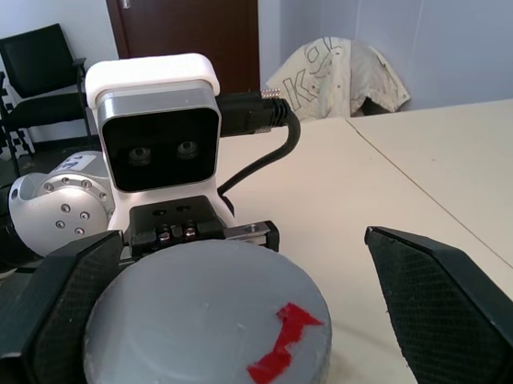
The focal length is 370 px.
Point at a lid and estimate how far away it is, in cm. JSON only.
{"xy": [207, 338], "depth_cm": 6.6}
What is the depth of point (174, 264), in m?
0.083
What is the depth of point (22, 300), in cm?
6.2
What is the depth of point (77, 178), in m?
0.216
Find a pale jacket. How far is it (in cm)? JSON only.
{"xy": [336, 77], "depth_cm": 119.0}
